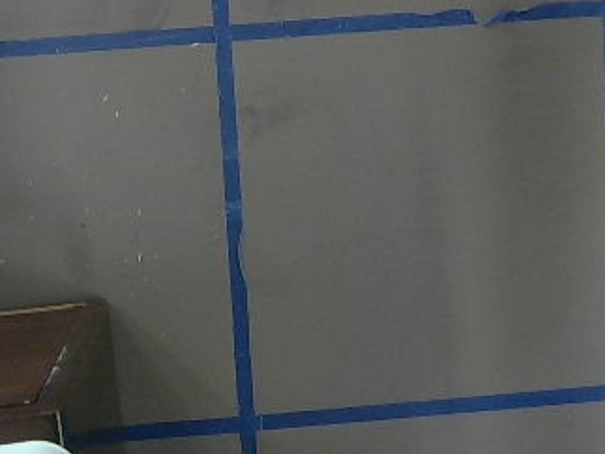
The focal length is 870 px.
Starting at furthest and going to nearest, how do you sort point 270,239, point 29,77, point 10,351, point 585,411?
point 585,411, point 270,239, point 29,77, point 10,351

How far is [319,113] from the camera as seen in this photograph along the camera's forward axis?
1.736 ft

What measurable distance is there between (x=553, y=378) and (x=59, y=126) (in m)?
0.344

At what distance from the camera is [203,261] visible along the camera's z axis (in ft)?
1.735

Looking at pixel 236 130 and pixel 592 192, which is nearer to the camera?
pixel 236 130

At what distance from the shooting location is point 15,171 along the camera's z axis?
0.505 meters

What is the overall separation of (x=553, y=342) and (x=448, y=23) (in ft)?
0.685

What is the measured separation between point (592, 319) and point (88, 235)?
31.8 cm

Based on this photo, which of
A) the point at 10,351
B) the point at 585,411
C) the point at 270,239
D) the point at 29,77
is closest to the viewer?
the point at 10,351

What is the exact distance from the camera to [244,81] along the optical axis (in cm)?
52.0

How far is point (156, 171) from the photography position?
1.700 feet

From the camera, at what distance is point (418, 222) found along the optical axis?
0.547m

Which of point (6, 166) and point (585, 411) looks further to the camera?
point (585, 411)

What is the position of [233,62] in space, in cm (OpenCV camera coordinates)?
(-4.2, -9.9, 51.8)

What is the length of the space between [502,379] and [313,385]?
0.119 metres

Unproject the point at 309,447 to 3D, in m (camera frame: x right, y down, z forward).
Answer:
(0.004, 0.137, 0.553)

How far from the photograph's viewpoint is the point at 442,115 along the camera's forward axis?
0.541 meters

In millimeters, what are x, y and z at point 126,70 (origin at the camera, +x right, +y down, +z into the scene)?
(-105, -93, 508)

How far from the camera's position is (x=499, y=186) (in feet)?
1.810

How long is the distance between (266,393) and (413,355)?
9.4 cm

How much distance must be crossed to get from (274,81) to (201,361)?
176mm

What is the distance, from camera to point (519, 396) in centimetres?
57.0
